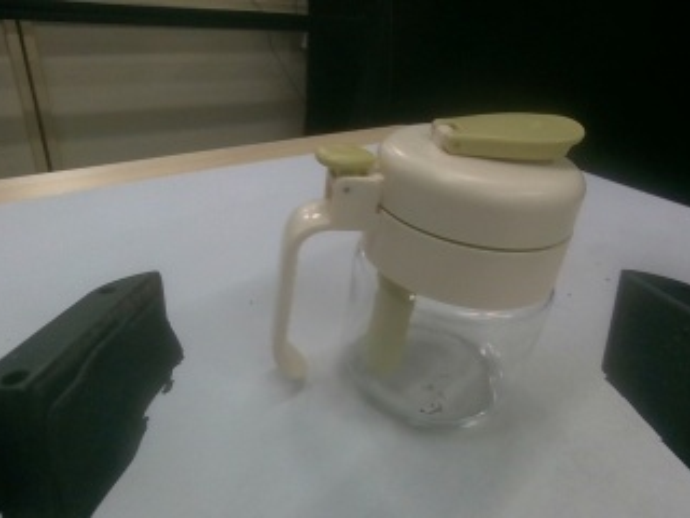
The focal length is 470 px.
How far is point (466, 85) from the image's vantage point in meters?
1.081

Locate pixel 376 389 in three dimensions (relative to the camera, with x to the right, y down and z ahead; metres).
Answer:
(0.014, 0.057, 0.206)

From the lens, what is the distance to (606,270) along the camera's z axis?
0.350m

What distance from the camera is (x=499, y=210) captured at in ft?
0.489

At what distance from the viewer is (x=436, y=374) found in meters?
0.185

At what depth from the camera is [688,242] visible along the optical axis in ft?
1.356

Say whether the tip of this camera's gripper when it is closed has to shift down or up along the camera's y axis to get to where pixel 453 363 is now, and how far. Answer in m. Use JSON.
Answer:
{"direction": "down", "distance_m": 0.034}

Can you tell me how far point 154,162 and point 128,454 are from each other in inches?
17.80

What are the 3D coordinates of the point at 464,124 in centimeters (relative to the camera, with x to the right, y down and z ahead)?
(4.4, -5.0, 17.2)

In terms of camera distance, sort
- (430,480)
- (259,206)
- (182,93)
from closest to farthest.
(430,480) < (259,206) < (182,93)

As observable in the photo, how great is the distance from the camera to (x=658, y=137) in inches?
30.13

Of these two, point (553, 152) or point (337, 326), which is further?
point (337, 326)

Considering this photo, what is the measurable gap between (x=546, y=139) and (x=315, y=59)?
1512 millimetres

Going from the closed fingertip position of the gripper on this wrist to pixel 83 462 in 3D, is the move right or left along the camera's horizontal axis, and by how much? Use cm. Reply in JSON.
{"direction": "left", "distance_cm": 4.6}

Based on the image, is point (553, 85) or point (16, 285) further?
point (553, 85)

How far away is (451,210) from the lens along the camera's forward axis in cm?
15.3

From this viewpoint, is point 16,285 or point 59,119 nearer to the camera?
point 16,285

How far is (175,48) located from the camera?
1380 millimetres

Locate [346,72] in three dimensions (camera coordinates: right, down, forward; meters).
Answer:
(0.003, -0.579, 1.445)

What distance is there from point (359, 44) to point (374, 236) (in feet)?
4.421

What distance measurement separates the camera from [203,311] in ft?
0.832

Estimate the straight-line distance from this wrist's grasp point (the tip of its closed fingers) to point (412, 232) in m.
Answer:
0.055

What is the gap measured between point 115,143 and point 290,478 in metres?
1.463

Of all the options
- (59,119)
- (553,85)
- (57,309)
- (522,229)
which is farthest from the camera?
(59,119)

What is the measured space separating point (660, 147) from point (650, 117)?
53 millimetres

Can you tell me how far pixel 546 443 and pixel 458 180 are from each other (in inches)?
5.12

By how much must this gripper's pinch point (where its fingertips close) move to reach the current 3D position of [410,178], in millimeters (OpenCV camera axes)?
(13, -34, 45)
